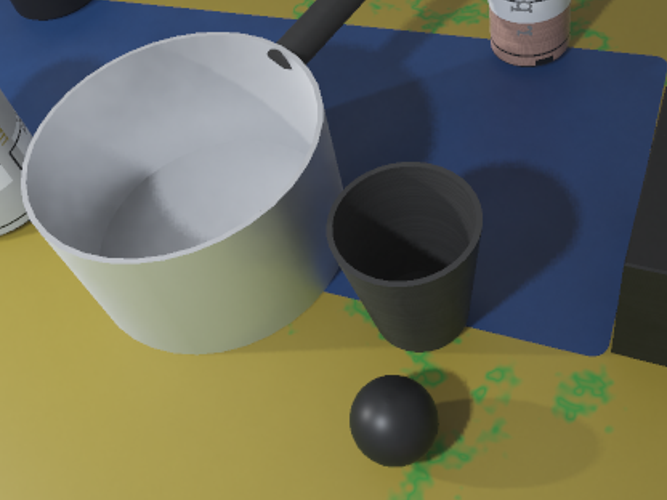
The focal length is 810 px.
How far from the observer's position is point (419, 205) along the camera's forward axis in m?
0.424

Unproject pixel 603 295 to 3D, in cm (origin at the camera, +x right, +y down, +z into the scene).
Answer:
(14.4, 2.4, 43.5)

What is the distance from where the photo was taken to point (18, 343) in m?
0.491

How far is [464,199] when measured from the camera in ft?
1.299

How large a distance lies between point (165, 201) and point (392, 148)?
0.153 m

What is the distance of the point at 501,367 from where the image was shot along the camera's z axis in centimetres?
42.3

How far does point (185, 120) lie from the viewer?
53.2 cm

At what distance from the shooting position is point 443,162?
510 millimetres

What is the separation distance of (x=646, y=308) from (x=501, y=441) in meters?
0.095

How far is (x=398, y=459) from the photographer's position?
379 millimetres

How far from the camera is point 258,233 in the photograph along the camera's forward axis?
15.52 inches

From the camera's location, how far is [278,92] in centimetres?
49.5

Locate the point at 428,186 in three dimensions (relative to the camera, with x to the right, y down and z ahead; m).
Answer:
(0.049, -0.033, 0.411)

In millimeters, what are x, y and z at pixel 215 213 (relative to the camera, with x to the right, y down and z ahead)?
(-76, -23, 516)
